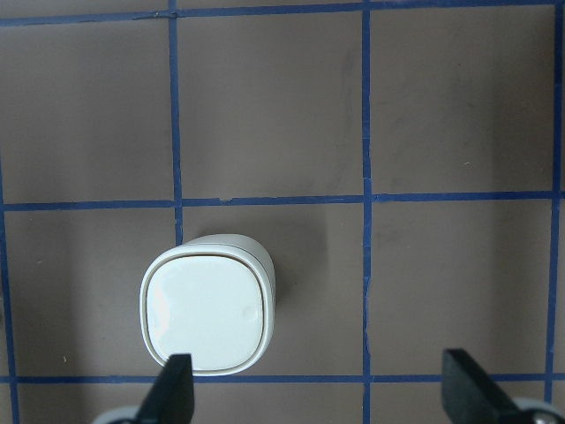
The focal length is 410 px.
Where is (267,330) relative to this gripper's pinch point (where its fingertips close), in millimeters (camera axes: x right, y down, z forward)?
(-28, 57, 238)

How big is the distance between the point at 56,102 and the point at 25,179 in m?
0.108

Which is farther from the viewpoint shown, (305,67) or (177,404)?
(305,67)

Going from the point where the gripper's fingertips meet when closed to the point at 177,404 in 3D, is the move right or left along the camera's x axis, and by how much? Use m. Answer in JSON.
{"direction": "left", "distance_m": 0.044}

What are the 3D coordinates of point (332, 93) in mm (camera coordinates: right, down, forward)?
(59, -146, 505)

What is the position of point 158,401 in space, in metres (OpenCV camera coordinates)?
(-0.035, 0.052, 0.113)

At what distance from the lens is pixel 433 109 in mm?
503

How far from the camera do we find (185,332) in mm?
397

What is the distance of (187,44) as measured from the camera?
0.504 m

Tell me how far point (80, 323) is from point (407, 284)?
43.1 centimetres

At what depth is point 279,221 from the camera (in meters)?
0.522

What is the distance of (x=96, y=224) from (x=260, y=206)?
214mm

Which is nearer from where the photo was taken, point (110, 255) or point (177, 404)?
point (177, 404)

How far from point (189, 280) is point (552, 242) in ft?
1.456

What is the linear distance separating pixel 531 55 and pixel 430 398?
44.9 cm

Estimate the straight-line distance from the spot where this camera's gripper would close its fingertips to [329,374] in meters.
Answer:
0.411

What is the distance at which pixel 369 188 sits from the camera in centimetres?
51.5

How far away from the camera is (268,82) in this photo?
0.506 metres

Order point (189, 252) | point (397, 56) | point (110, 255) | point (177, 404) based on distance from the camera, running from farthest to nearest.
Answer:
point (110, 255) → point (397, 56) → point (189, 252) → point (177, 404)

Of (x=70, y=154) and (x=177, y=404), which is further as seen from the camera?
(x=70, y=154)

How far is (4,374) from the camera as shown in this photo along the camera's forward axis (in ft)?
1.814

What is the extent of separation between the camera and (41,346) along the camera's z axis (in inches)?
21.60

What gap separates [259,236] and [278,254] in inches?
1.32

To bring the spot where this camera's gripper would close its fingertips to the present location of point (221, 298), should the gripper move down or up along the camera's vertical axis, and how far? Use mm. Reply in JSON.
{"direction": "down", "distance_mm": 25}

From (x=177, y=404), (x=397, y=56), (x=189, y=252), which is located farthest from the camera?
(x=397, y=56)

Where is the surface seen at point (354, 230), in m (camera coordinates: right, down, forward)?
(0.089, 0.024, 0.520)

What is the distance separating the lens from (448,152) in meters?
0.507
